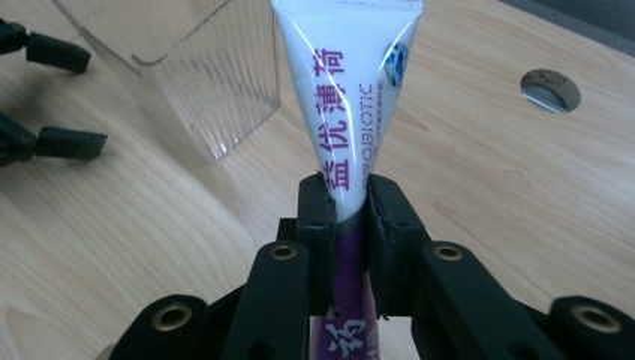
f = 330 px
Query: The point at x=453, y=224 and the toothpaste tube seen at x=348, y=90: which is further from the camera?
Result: That's the point at x=453, y=224.
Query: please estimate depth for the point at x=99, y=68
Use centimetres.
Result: The point at x=99, y=68 sits about 29.5 cm away.
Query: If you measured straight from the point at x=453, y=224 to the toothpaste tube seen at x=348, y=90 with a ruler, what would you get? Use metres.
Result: Around 0.174 m, point to point.
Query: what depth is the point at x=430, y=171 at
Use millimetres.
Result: Close to 245 mm.
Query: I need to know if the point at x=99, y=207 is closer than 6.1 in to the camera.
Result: no
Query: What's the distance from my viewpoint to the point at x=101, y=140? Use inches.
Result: The depth is 9.4 in.
